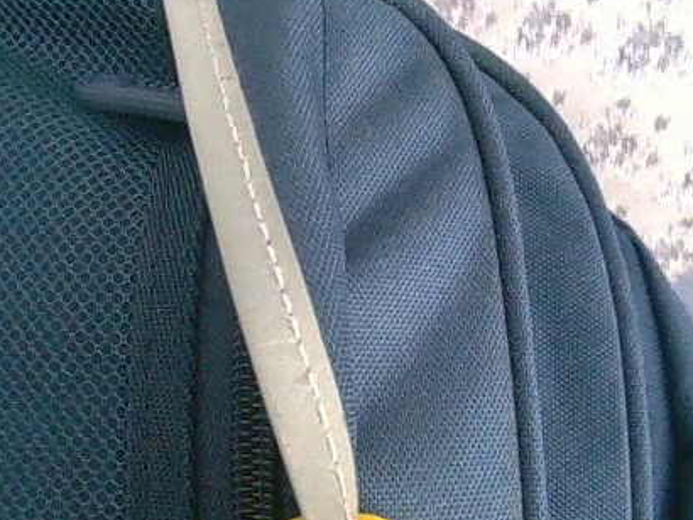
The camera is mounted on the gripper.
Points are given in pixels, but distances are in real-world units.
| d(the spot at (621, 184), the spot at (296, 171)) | 21.9 in. |
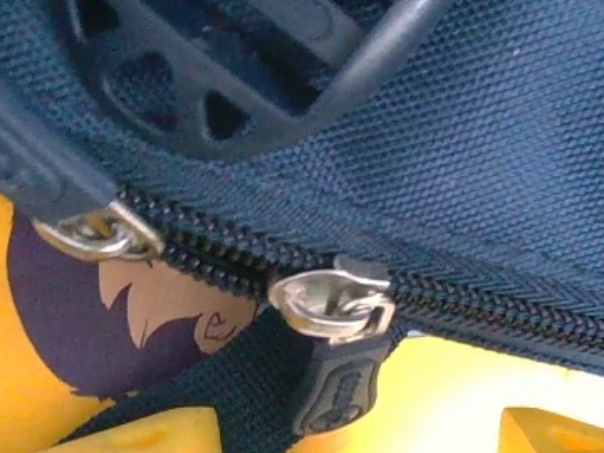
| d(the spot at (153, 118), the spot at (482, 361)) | 3.4 in. |
